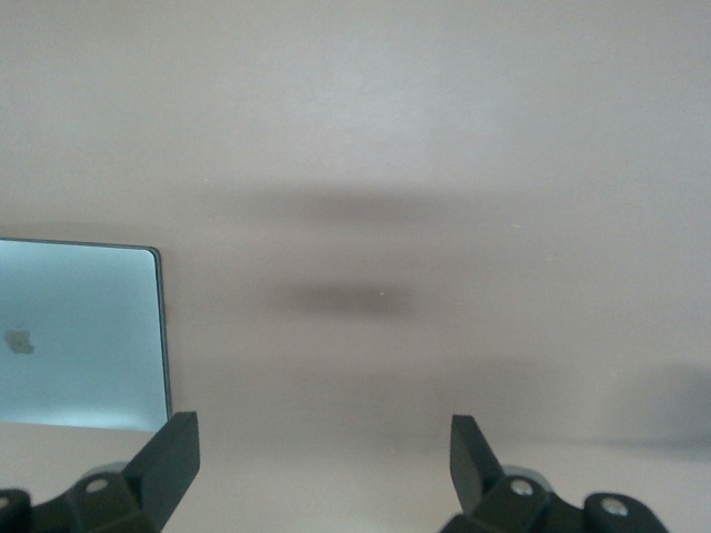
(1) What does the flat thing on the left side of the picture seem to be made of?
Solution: It seems to be made of smooth metal.
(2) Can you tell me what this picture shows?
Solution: A silvery-blue device with an Apple logo is partly in view at the left on a plain pale surface, with two black gripper fingers at the bottom.
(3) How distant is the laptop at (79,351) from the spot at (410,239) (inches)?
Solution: 14.7
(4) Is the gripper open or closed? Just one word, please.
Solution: Open
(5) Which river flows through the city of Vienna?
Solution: The Danube flows through Vienna.
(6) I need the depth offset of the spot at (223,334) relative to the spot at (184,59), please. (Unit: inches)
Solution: 2.8
